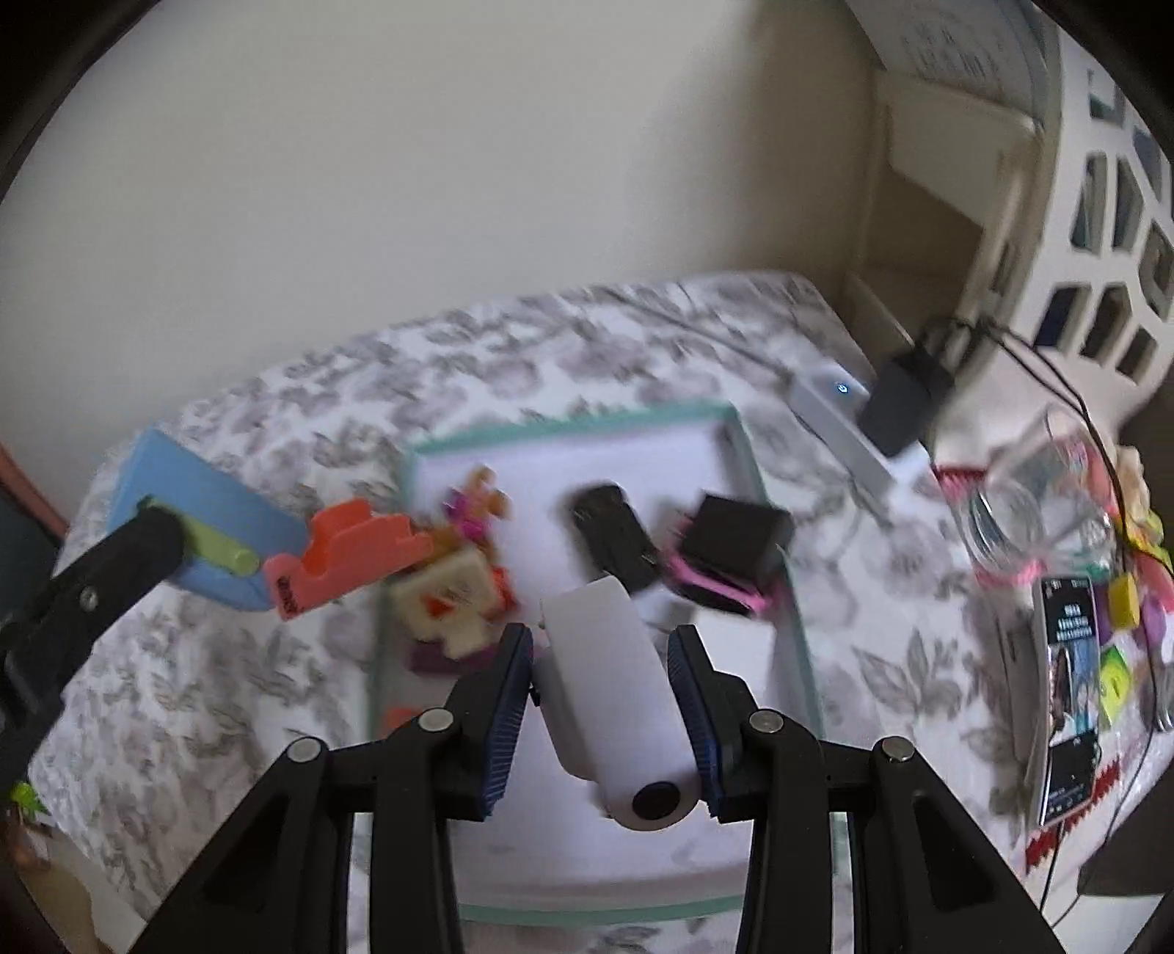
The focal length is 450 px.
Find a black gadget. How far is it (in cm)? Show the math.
Position in the image: (613, 540)
Opposite edges: (586, 554), (640, 524)
Size in the image = sqrt((640 - 586)^2 + (554 - 524)^2) = 62 px
Real size: about 3.4 cm
Depth = focal length * real size / size in the image = 450 * 3.4 / 62 = 24.7 cm
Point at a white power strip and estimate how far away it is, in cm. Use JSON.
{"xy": [844, 425], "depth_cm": 27.3}
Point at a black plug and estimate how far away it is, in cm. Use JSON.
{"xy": [905, 392], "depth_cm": 21.4}
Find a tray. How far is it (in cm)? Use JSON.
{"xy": [799, 646], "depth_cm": 20.6}
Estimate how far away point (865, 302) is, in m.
0.415
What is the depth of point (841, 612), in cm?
23.4
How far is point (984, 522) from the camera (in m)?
0.249
